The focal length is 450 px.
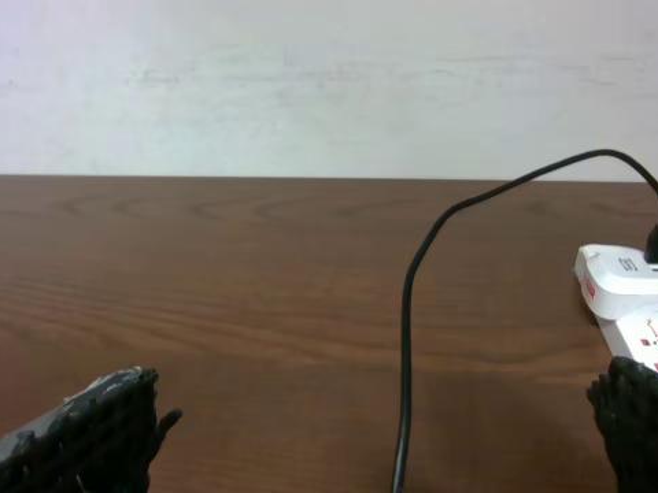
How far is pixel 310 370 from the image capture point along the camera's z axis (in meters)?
0.328

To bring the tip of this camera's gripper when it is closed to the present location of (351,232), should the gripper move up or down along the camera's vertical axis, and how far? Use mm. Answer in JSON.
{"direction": "up", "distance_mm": 50}

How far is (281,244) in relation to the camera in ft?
1.607

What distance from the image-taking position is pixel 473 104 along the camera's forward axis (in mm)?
552

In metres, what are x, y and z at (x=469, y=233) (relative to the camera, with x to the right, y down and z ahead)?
(0.151, -0.014, 0.466)

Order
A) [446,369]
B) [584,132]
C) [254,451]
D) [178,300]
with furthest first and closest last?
[584,132] → [178,300] → [446,369] → [254,451]

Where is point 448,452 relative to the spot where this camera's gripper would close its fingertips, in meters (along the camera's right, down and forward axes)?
(0.064, 0.088, 0.164)

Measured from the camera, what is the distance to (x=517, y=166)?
0.578 meters

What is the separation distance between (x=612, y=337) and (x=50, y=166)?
0.805 metres

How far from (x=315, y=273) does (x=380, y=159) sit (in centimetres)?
24.9

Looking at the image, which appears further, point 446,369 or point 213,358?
point 213,358

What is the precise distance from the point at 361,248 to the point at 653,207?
0.332m

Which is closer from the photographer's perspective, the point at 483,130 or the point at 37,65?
the point at 483,130

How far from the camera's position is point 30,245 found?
1.810 ft

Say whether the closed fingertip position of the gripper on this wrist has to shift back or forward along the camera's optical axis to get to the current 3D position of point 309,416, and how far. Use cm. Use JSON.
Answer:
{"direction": "forward", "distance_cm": 20.0}

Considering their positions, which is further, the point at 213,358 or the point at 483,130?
the point at 483,130

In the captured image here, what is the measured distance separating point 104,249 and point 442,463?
43.3 centimetres

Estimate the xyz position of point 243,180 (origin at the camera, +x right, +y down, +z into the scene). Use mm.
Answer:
(-123, -97, 658)

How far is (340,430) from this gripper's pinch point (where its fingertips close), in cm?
20.5

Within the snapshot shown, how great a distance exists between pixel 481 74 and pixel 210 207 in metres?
0.382

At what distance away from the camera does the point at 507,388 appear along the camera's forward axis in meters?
0.291

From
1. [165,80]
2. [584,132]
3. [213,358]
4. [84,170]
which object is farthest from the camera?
[84,170]

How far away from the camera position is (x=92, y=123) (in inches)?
26.92

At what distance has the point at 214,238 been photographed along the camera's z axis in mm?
516

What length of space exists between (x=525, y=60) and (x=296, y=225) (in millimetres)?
338

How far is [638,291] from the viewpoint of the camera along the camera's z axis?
28.4 cm

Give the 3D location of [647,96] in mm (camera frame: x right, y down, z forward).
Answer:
(383, -181, 499)
